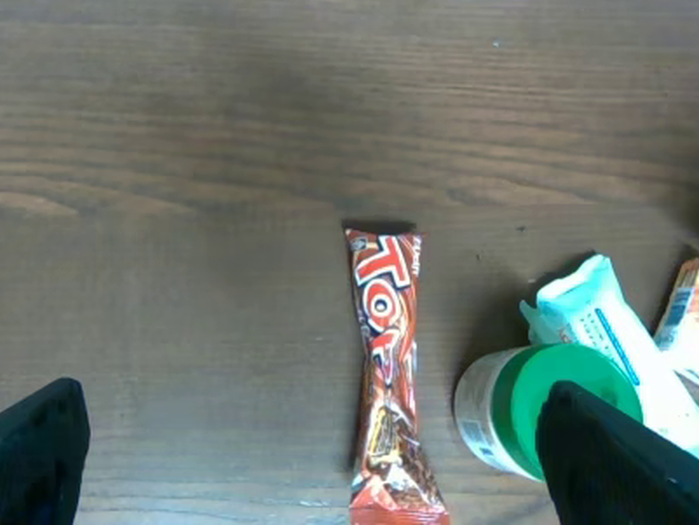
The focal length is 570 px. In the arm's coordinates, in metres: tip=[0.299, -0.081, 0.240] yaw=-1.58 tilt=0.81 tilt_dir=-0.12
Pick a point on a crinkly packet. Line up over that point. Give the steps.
Crinkly packet: pixel (396, 496)
Going straight down, the gripper lands at: (258, 413)
Offset right in the picture ≈ 0.071 m
Offset up in the picture ≈ -0.040 m
Picture right, in the arm's axes = (cos(yaw), sin(yaw)) = (cos(-1.58), sin(-1.58)) = (-0.009, -1.000)
Picture up, in the arm's axes = (-sin(yaw), cos(yaw)) = (1.000, -0.009)
Move = offset right × picture right + offset up × picture up = 0.071 × (-0.009, -1.000) + (-0.040) × (1.000, -0.009) = (-0.041, -0.071) m
Goal = tip + move = (0.299, -0.081) + (-0.041, -0.071) = (0.258, -0.152) m
Distance to move = √((-0.041)² + (-0.071)²) = 0.082 m
Lined up to begin with (within 0.02 m)? 0.082 ≥ 0.02, so no
